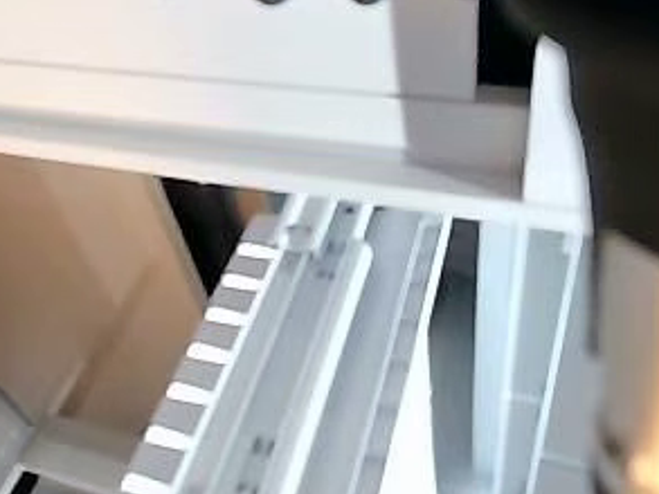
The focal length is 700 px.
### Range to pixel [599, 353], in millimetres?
Roughly 91mm.

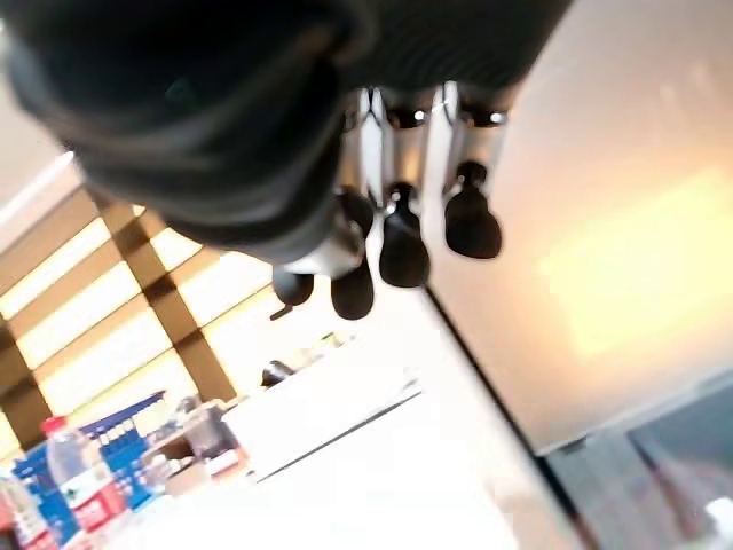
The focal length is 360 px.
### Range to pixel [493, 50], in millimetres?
Roughly 70mm.

